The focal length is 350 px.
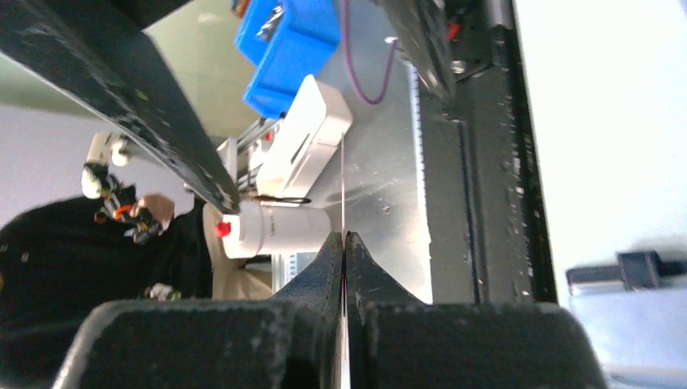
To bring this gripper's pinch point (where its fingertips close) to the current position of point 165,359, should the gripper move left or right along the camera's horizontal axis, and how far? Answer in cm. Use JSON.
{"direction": "left", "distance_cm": 1.6}

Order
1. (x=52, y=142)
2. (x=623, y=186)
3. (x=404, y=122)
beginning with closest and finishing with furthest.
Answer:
(x=623, y=186) → (x=404, y=122) → (x=52, y=142)

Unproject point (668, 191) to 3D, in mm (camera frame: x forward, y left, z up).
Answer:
(245, -229, 3)

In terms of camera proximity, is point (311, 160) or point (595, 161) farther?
point (311, 160)

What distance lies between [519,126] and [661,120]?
108 mm

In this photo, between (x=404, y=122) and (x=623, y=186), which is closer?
(x=623, y=186)

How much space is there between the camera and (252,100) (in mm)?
667

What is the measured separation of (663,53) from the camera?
0.25 meters

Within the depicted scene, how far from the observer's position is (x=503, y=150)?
34.8cm

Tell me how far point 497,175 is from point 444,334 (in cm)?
35.2

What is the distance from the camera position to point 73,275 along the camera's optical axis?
2.767ft

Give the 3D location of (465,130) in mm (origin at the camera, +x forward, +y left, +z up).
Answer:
(385, -132, 72)

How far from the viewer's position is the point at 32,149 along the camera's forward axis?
1.57 metres

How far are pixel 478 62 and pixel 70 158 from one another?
1.94 metres

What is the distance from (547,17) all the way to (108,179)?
96.8cm

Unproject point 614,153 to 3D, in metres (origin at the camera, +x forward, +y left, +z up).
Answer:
(0.273, -0.212, 0.034)

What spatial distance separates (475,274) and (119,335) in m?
0.37

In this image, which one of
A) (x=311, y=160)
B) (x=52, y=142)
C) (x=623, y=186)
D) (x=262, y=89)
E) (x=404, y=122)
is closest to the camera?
(x=623, y=186)

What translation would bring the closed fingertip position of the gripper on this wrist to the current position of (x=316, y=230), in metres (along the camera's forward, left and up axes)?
(0.433, 0.049, -0.040)

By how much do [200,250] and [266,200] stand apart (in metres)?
0.59

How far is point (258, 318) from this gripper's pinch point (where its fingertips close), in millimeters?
116

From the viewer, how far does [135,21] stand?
0.13 meters

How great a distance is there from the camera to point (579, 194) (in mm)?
291

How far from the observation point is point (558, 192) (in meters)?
0.30

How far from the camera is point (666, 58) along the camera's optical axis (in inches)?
9.87

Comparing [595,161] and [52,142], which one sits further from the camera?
[52,142]

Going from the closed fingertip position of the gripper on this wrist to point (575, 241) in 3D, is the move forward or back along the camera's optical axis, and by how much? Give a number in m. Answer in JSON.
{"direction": "forward", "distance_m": 0.142}
